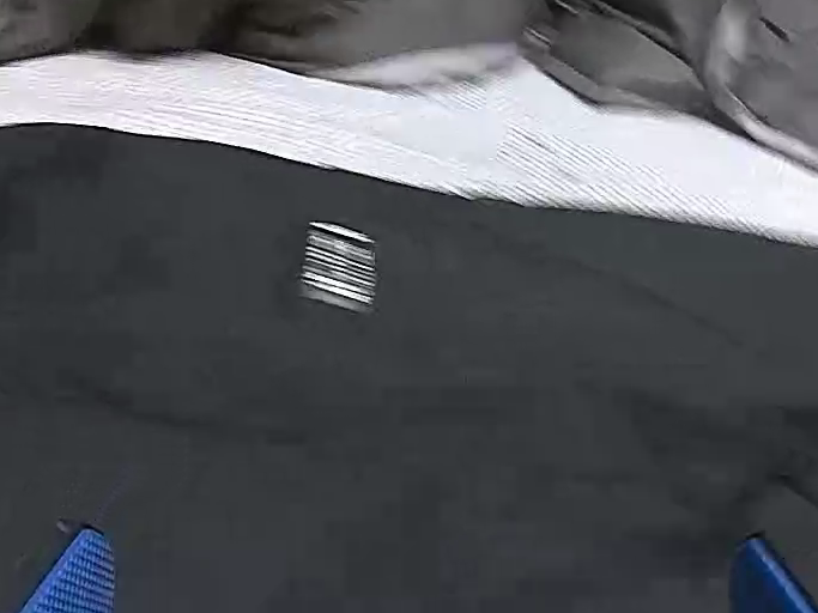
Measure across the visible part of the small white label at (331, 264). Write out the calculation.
Physical size ≈ 3.8 cm
Opposite edges: (303, 259), (377, 274)
Apparent size = √((377 - 303)² + (274 - 259)²) = 76 px
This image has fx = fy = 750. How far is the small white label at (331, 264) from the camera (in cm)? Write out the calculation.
Distance from the camera = focal length · physical size / apparent size = 750 · 3.8 / 76 = 37.5 cm
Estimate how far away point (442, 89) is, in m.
0.724
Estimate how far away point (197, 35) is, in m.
0.650
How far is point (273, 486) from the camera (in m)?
0.235
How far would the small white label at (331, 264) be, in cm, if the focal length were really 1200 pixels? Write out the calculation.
Distance from the camera = focal length · physical size / apparent size = 1200 · 3.8 / 76 = 60.0 cm
